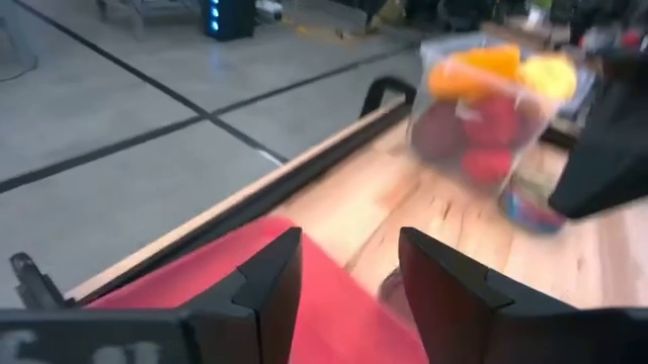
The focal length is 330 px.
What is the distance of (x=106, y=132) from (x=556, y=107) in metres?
2.017

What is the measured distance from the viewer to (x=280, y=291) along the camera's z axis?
7.7cm

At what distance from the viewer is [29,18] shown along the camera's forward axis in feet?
9.100

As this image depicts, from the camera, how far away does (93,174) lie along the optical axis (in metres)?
1.492

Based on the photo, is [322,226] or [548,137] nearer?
[322,226]

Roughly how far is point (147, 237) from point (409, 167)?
3.885 feet

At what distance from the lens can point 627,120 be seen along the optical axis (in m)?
0.147

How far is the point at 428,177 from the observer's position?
45.4 centimetres

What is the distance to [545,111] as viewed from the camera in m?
0.346

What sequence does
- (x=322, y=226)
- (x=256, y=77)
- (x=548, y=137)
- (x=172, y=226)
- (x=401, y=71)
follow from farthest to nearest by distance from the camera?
(x=401, y=71) > (x=256, y=77) > (x=172, y=226) > (x=548, y=137) > (x=322, y=226)

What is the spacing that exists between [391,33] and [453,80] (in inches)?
195.66

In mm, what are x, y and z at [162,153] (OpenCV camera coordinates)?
(-854, -165, 1705)

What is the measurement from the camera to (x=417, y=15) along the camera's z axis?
4604 mm

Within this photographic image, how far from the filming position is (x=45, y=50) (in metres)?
2.370

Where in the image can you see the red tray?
(259,241)

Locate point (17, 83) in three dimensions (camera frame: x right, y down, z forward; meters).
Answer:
(-1.874, -0.617, 1.973)

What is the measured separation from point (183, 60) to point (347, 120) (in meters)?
1.489
